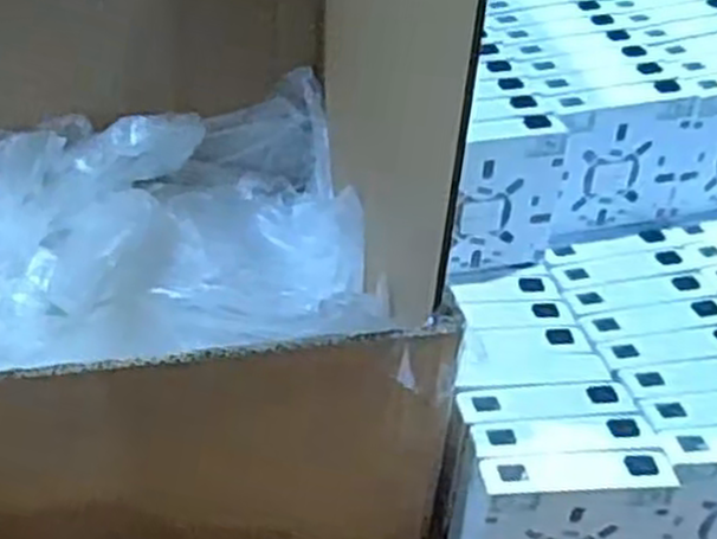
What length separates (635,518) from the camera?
461mm

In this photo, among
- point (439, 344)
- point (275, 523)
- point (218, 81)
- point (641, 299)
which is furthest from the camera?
point (218, 81)

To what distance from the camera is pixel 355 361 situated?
40.7cm

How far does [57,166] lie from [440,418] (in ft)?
1.013

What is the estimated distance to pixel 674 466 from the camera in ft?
1.501

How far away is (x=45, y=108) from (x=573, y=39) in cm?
34.9

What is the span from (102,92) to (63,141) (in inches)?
2.03

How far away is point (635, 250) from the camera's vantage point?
0.580 meters

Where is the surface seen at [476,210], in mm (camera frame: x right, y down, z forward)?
(63, -33, 529)

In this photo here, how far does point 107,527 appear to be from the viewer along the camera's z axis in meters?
0.453

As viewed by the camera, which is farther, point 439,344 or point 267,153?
point 267,153

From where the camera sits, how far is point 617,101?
54.0 cm

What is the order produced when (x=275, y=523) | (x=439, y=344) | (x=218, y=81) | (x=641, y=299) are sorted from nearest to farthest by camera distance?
(x=439, y=344), (x=275, y=523), (x=641, y=299), (x=218, y=81)

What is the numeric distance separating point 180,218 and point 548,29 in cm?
26.3

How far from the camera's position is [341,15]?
60.2 centimetres

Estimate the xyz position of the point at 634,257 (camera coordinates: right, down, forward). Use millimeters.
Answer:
(158, -8, 574)

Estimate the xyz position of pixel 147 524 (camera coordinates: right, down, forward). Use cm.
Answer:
(-10.4, 12.5, 45.5)

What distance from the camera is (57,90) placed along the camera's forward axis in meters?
0.613

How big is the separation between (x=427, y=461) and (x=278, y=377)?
0.102 meters

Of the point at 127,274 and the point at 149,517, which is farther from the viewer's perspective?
the point at 127,274

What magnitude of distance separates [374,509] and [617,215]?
0.238 metres

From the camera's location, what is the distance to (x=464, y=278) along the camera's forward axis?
548mm

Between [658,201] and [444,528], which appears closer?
[444,528]
